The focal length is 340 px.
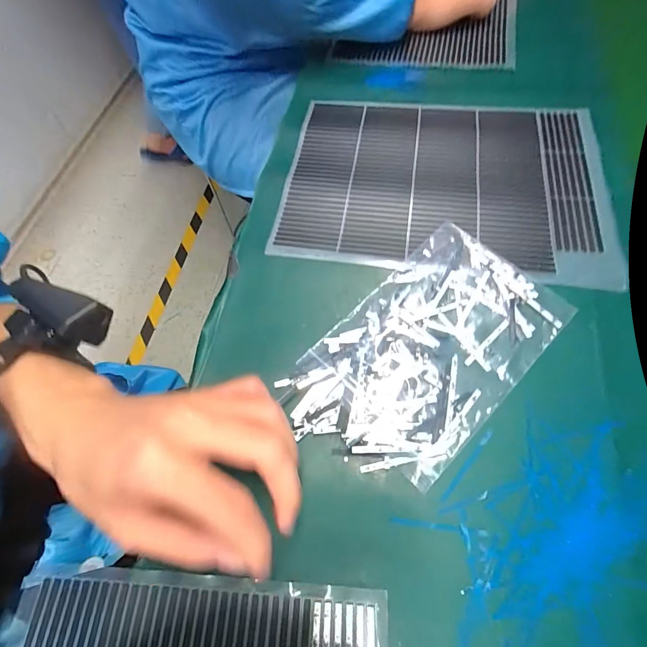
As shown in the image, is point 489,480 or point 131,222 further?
point 131,222

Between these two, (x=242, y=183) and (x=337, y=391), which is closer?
(x=337, y=391)

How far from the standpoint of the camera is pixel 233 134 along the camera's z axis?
618mm

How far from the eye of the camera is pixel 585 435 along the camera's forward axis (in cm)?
23.9

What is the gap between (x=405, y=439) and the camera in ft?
0.794

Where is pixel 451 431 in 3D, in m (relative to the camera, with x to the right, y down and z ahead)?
(0.091, 0.077, 0.245)

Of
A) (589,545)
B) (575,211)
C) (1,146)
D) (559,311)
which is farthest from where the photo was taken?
(1,146)

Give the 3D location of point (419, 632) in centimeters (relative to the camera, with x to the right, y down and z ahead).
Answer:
(5.6, 18.2, 20.3)

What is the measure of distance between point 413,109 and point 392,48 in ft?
0.400

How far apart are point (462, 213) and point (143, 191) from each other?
4.343ft

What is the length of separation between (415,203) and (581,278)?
15.6 centimetres

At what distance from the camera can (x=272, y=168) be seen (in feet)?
1.209

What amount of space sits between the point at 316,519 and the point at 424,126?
0.400 m

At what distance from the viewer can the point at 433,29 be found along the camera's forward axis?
464 mm

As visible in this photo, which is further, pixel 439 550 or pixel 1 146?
pixel 1 146

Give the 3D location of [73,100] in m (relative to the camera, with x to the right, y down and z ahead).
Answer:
(-0.860, -0.765, 1.184)

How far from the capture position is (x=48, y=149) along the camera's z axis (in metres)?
1.287

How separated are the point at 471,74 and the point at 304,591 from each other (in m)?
0.546

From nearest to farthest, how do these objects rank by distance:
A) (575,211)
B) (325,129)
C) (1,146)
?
(575,211) < (325,129) < (1,146)

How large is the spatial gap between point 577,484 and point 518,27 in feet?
1.964

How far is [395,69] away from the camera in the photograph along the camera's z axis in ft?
1.416

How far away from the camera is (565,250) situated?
302mm

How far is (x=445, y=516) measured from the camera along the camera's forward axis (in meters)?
0.226
